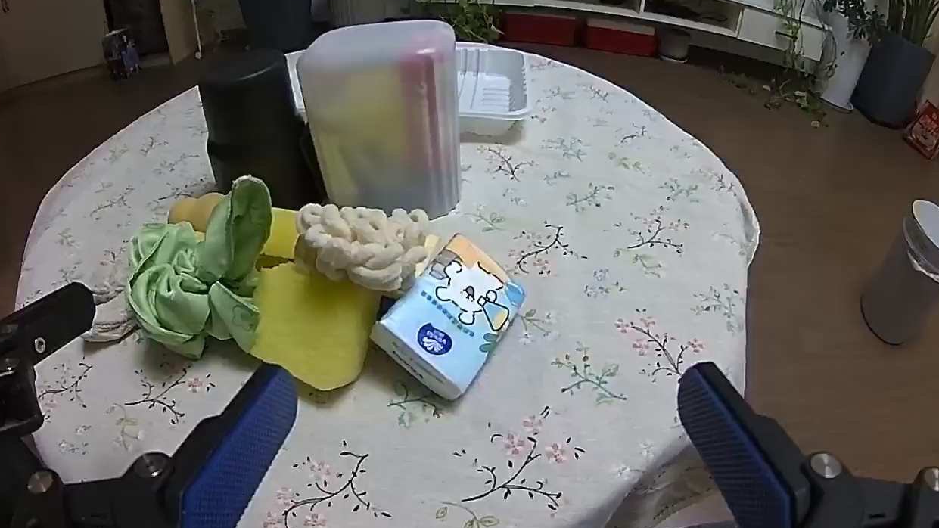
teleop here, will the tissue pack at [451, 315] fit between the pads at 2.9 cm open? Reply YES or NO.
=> NO
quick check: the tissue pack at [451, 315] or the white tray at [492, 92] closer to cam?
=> The tissue pack
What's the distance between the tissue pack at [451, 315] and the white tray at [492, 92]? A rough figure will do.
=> 35 cm
